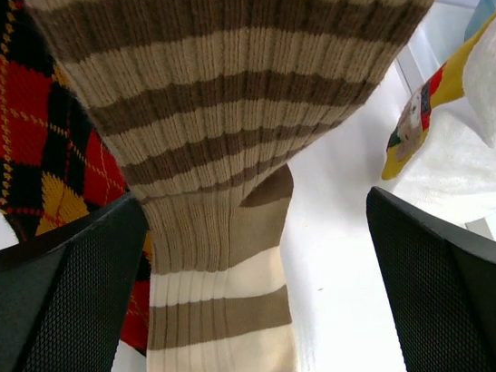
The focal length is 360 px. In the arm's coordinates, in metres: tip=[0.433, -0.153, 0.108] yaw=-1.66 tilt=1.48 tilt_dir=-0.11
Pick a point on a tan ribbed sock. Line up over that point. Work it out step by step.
Tan ribbed sock: pixel (212, 53)
Spot straight below the gripper: (258, 199)
Gap right in the picture ≈ -0.027 m
Gap up in the picture ≈ -0.010 m, ignoring height (the point only appears above the landing spot because of the viewpoint)
Picture right, in the arm's axes = (cos(yaw), sin(yaw)) = (cos(-1.66), sin(-1.66)) = (-0.089, -0.996)
Picture up, in the arm's axes = (-sin(yaw), cos(yaw)) = (0.996, -0.089)
Move = gap right × picture right + gap up × picture up = -0.027 × (-0.089, -0.996) + (-0.010) × (0.996, -0.089) = (-0.008, 0.028) m
Goal = tip + move = (0.433, -0.153) + (-0.008, 0.028) = (0.425, -0.125) m
Length of the move = √((-0.008)² + 0.028²) = 0.029 m
Lined up to begin with (within 0.02 m)? 0.029 ≥ 0.02, so no
